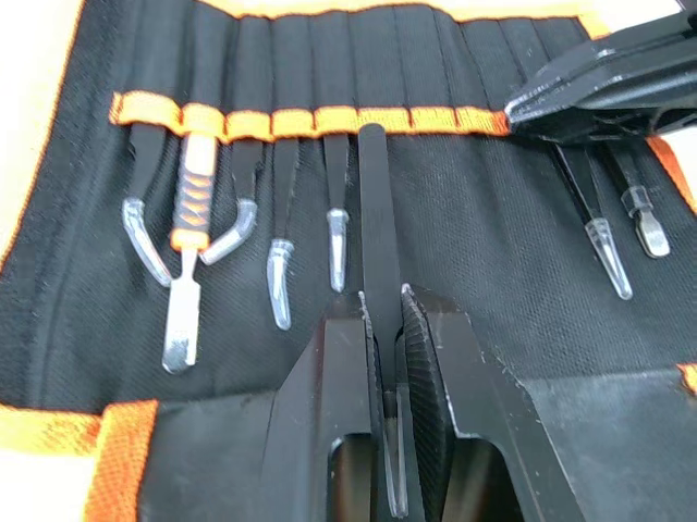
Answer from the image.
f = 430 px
Query: From the camera, how far is the tweezer @ x=376, y=218?
[1] 17.0 centimetres [2] 11.6 centimetres
Result: [2] 11.6 centimetres
Query: What depth would a depth sensor at the camera report for the spot at x=431, y=194?
[1] 13.6 centimetres [2] 28.9 centimetres
Result: [1] 13.6 centimetres
Query: Say whether the spot at x=399, y=299 is located less than 7 centimetres from the camera that shot this.
[1] No [2] Yes
Result: [1] No
Query: Which object has the greater depth, the spot at x=141, y=170 or the spot at x=210, y=88?
[1] the spot at x=141, y=170 [2] the spot at x=210, y=88
Result: [2] the spot at x=210, y=88
Query: Which one is closer up, the spot at x=129, y=395 or the spot at x=254, y=35?
[1] the spot at x=254, y=35 [2] the spot at x=129, y=395
Result: [2] the spot at x=129, y=395
Query: Is the spot at x=203, y=435 more than 6 centimetres from where the picture was taken?
[1] No [2] Yes
Result: [2] Yes
